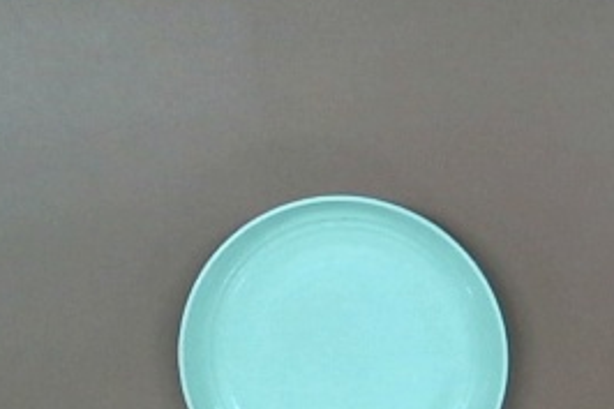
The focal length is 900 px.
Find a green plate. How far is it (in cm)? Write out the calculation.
Position in the image: (345, 359)
Endpoints: (178, 357), (508, 357)
Size in pixels = 508 - 178 = 330 px
Physical size ≈ 20.0 cm
Depth = focal length · physical size / size in pixels = 900 · 20.0 / 330 = 54.5 cm
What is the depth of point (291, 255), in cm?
54.3
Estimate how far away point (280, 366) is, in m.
0.559
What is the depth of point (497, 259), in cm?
55.0
